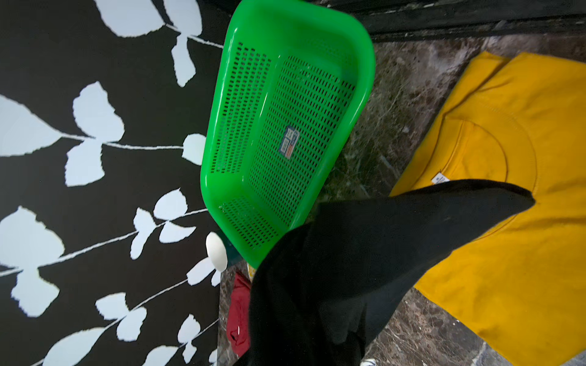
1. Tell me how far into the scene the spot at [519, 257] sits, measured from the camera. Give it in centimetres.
22.2 centimetres
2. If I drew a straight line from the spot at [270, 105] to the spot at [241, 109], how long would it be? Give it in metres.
0.058 metres
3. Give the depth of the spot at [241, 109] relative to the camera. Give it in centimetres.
39.6 centimetres
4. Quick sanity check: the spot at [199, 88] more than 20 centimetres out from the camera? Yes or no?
Yes
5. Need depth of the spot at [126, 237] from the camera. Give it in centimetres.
44.2 centimetres
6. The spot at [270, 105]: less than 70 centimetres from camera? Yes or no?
Yes
